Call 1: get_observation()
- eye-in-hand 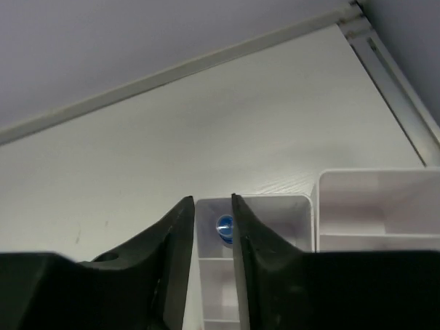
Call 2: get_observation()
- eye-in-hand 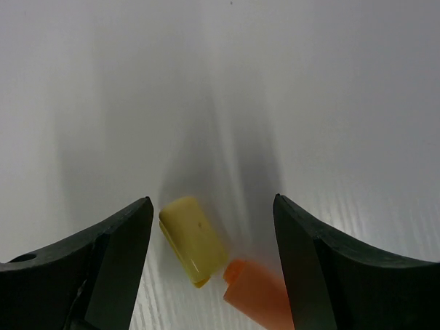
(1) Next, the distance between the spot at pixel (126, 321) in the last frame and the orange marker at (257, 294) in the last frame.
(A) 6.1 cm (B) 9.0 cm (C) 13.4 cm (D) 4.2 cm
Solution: (A) 6.1 cm
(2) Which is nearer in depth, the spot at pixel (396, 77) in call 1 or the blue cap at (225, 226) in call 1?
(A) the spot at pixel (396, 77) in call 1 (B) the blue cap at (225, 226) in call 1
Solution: (B) the blue cap at (225, 226) in call 1
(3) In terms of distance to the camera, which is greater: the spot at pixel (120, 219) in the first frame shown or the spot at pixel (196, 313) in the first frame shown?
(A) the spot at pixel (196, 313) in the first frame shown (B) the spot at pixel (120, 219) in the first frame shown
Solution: (B) the spot at pixel (120, 219) in the first frame shown
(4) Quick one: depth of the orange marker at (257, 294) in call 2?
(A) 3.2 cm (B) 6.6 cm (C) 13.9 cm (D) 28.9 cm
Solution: (C) 13.9 cm
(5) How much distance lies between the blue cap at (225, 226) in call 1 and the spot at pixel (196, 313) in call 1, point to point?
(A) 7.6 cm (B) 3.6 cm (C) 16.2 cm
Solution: (C) 16.2 cm
